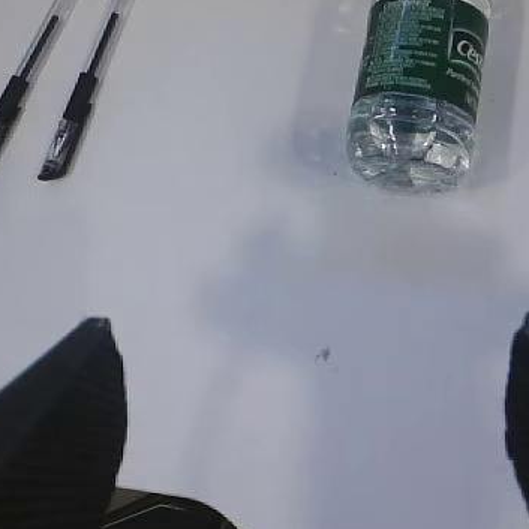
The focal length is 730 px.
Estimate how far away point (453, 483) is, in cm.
33.0
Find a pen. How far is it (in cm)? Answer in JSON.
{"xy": [77, 114], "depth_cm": 43.0}
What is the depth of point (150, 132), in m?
0.424
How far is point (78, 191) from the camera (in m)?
0.422
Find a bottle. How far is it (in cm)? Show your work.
Pixel: (420, 77)
Edges: (370, 16), (488, 30)
Size in the image = √((488 − 370)² + (30 − 16)²) = 119 px
True size ≈ 5.7 cm
Depth = focal length × true size ÷ size in the image = 730 × 5.7 ÷ 119 = 35.0 cm
